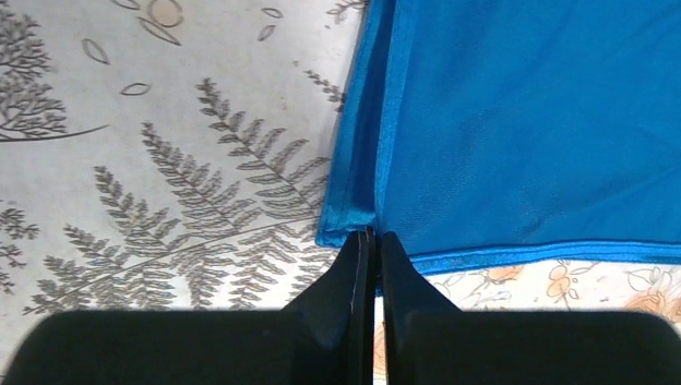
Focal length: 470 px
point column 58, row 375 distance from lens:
3.4 cm
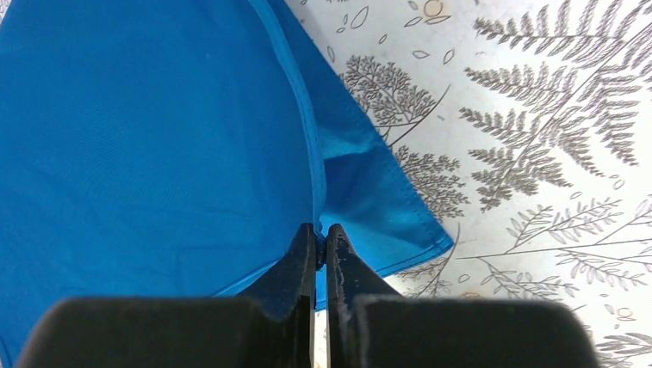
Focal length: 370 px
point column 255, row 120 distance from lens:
20.2 cm
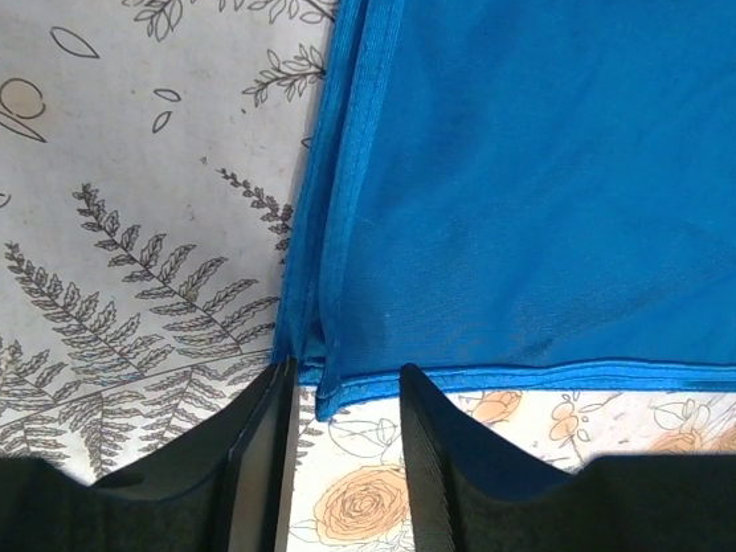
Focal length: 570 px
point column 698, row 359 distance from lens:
22.3 cm
